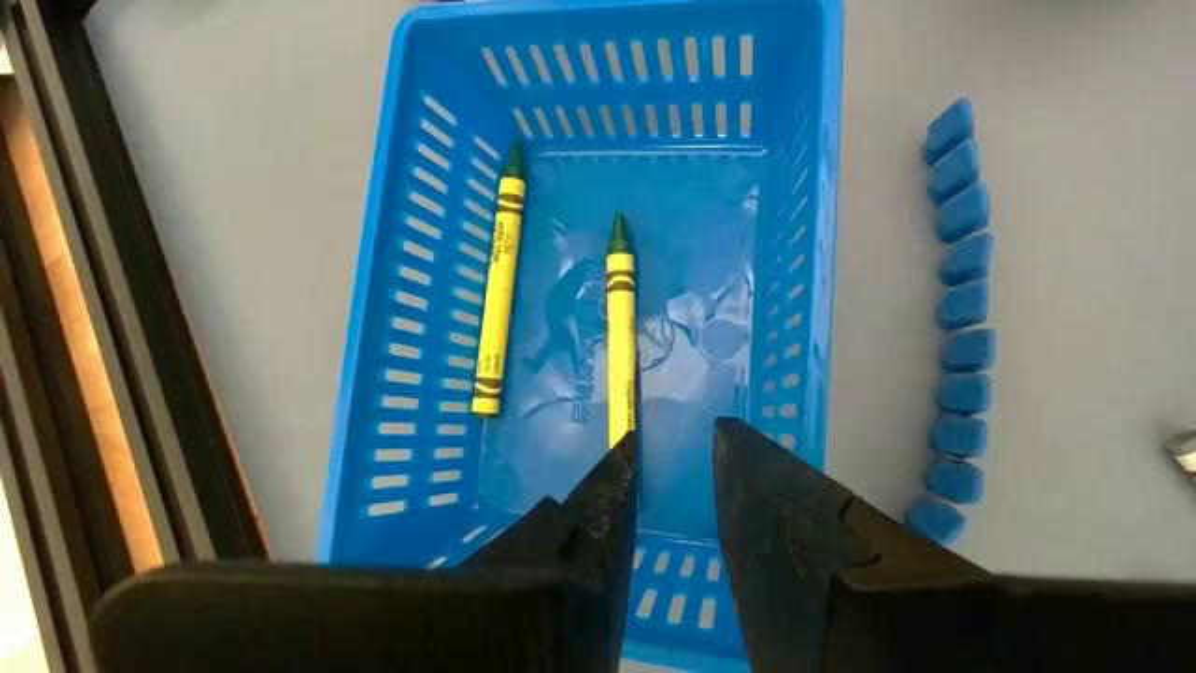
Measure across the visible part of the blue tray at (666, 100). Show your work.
True size ≈ 11.3 cm
Opposite edges: (355, 279), (829, 343)
Apparent size = √((829 − 355)² + (343 − 279)²) = 478 px
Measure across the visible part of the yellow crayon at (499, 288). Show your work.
True size ≈ 9.0 cm
Opposite edges: (484, 413), (517, 140)
Apparent size = √((517 − 484)² + (413 − 140)²) = 275 px
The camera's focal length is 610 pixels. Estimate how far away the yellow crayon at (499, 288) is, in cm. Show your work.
Distance = focal length × true size ÷ apparent size = 610 × 9.0 ÷ 275 = 20.0 cm
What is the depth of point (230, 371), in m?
0.226
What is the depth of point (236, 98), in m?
0.241
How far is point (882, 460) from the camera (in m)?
0.172
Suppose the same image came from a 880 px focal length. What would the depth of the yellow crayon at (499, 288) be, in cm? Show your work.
Distance = focal length × true size ÷ apparent size = 880 × 9.0 ÷ 275 = 28.8 cm
